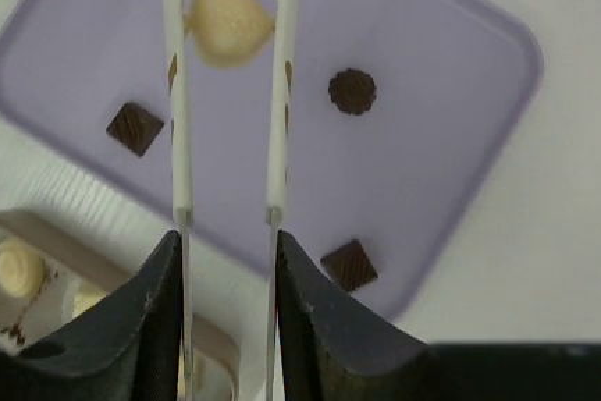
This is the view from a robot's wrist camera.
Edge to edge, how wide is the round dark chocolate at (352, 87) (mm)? Approximately 30 mm.
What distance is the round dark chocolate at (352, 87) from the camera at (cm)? Its depth is about 33.5 cm.
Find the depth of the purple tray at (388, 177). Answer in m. Depth: 0.346 m.
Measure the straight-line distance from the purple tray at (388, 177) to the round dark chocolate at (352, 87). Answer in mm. That's roughly 62 mm.
